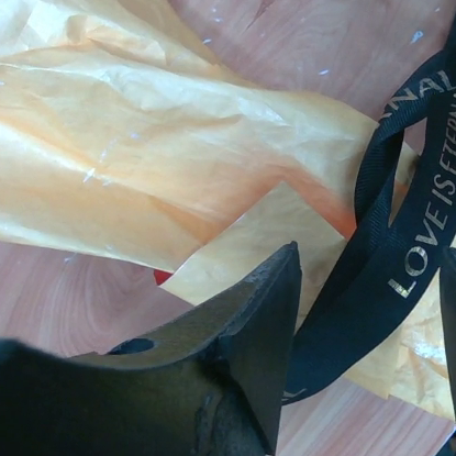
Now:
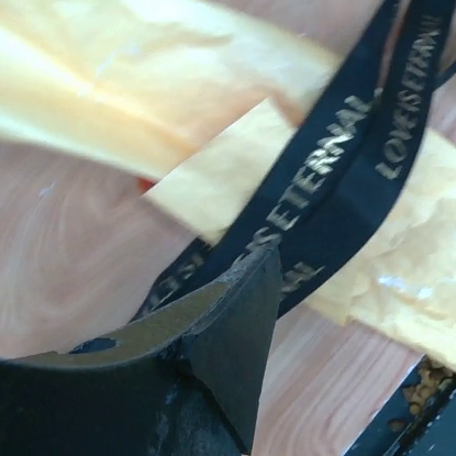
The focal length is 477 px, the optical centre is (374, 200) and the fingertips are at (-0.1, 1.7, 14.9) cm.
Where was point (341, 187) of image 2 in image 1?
[375, 258]
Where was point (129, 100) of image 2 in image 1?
[137, 179]
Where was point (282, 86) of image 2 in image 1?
[305, 161]
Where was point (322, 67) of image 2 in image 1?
[348, 135]
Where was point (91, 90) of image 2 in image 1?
[97, 173]
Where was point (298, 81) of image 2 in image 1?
[322, 154]
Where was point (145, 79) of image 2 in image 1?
[152, 161]
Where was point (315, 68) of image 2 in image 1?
[341, 137]
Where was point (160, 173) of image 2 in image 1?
[175, 263]
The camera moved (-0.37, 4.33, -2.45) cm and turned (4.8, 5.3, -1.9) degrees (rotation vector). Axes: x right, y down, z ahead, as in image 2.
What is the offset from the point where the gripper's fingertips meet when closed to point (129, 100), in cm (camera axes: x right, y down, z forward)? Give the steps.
Match in image 1: (137, 179)
Lens distortion: small
Without the rotation = (137, 179) rotated by (-4.8, -5.3, 1.9) degrees = (80, 210)
Shift in y = 210 - 100 = 110 px
Pixels from centre = 210 - 200 = 10 px
Depth = (focal length × move down - pixels from centre × move ahead) / shift = (477 × 4.33 - 10 × (-2.45)) / 110 = (2065.41 - (-24.5)) / 110 = 2089.91 / 110 = 19.0 cm
Right of the camera = (x - centre x) × depth / focal length = (129 - 374) × 19.0 / 477 = -9.8 cm
Down from the camera = (y - centre y) × depth / focal length = (100 - 200) × 19.0 / 477 = -4.0 cm
From the fingertips = (right, down, depth) - fingertips = (-9.8, -4.0, 19.0) - (-0.1, 1.7, 14.9) = (-9.7, -5.7, 4.1) cm
Between the fingers? no
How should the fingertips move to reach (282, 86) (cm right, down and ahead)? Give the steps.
Match in image 1: (305, 161)
Lens distortion: small
Without the rotation = (305, 161) rotated by (-4.8, -5.3, 1.9) degrees = (260, 198)
Shift in y = 198 - 86 = 112 px
Pixels from centre = 198 - 200 = -2 px
Depth = (focal length × move down - pixels from centre × move ahead) / shift = (477 × 4.33 - (-2) × (-2.45)) / 112 = (2065.41 - 4.9) / 112 = 2060.51 / 112 = 18.4 cm
Right of the camera = (x - centre x) × depth / focal length = (282 - 374) × 18.4 / 477 = -3.5 cm
Down from the camera = (y - centre y) × depth / focal length = (86 - 200) × 18.4 / 477 = -4.4 cm
From the fingertips = (right, down, depth) - fingertips = (-3.5, -4.4, 18.4) - (-0.1, 1.7, 14.9) = (-3.4, -6.1, 3.5) cm
Between the fingers? no
